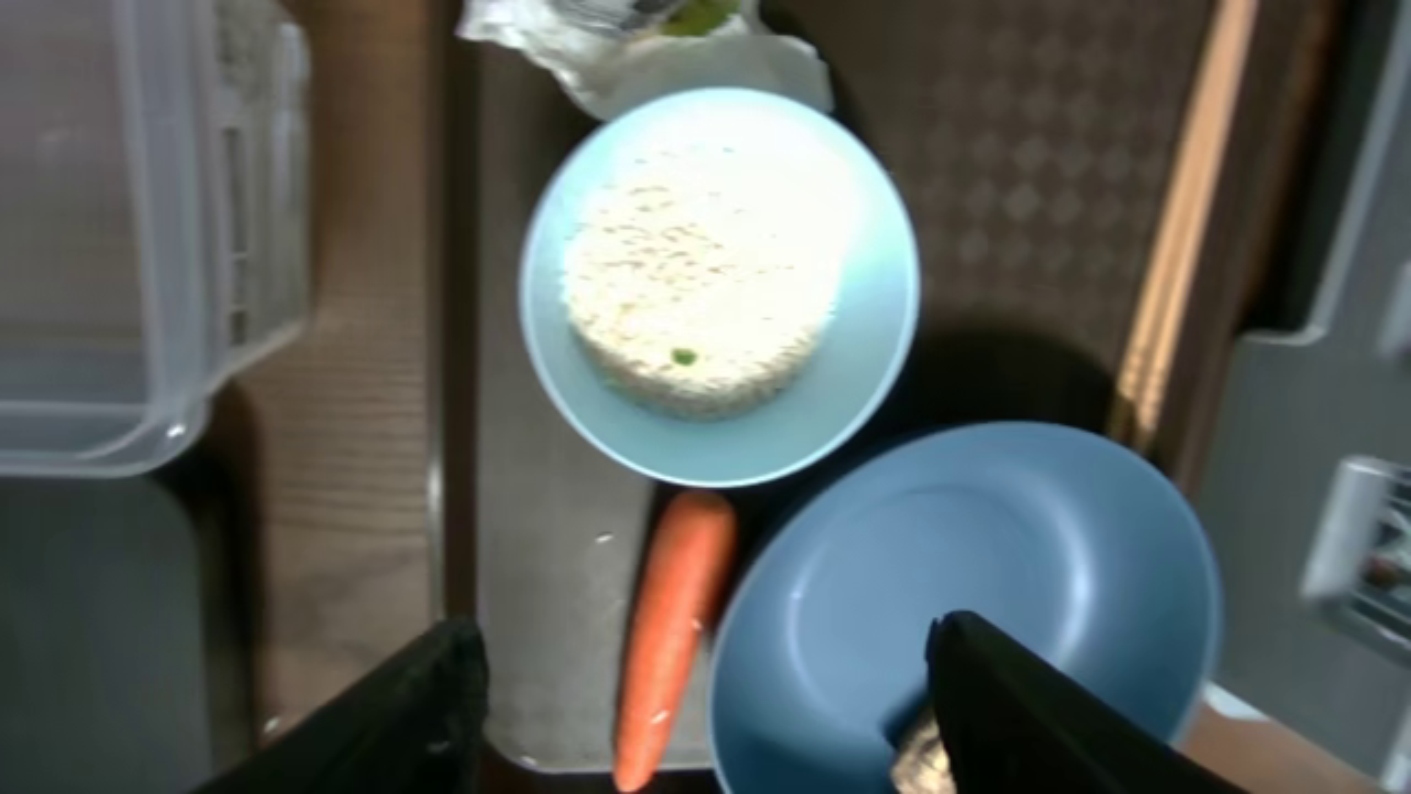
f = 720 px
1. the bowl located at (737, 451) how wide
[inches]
Approximately 4.7 in
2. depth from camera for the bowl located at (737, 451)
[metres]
Approximately 0.240 m
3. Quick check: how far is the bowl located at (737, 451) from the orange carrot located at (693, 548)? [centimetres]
Approximately 3.9 cm
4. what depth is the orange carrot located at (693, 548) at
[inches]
Approximately 9.9 in
